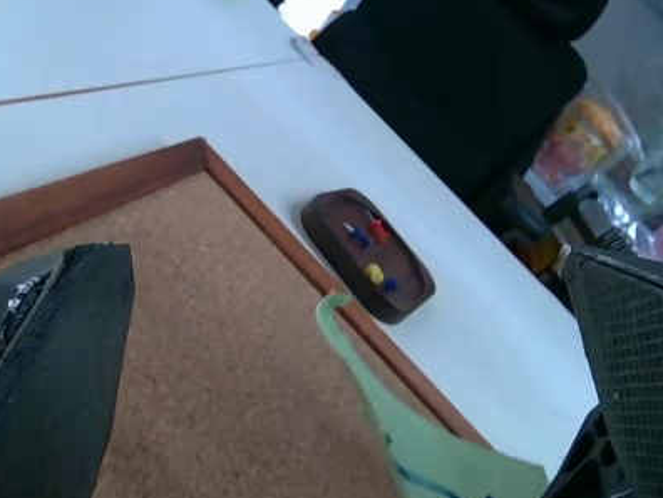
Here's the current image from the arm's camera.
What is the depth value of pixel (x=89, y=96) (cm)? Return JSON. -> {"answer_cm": 32.6}
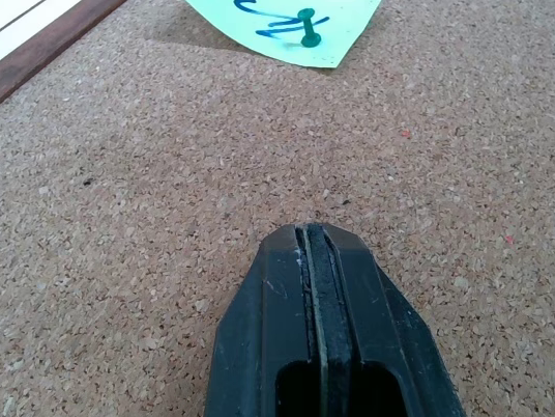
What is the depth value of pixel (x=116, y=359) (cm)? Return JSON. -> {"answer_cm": 9.3}
